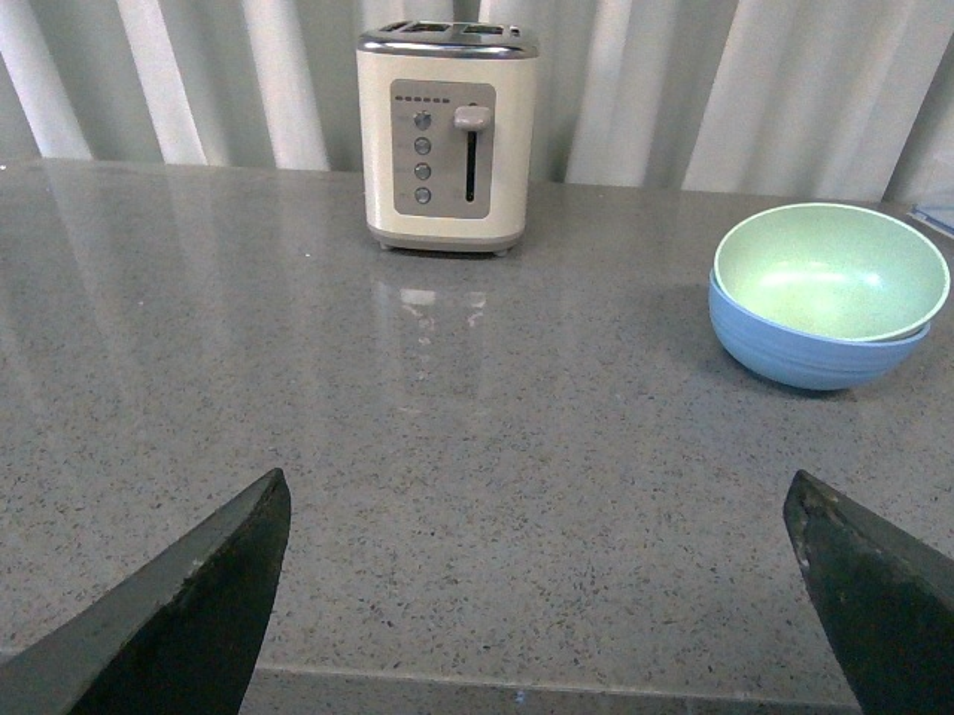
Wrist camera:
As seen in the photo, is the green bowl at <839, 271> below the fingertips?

No.

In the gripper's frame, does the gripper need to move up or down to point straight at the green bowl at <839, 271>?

Down.

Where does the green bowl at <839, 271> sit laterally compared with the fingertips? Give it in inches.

Right by 9.9 in.

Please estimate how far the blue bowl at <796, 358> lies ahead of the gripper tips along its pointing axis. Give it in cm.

22.7 cm.

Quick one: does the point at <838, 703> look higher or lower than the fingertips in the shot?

Lower.

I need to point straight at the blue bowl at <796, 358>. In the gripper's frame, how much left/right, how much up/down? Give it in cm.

Right by 18.0 cm, then down by 10.1 cm.

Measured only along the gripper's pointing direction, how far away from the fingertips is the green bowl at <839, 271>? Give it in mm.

320 mm.

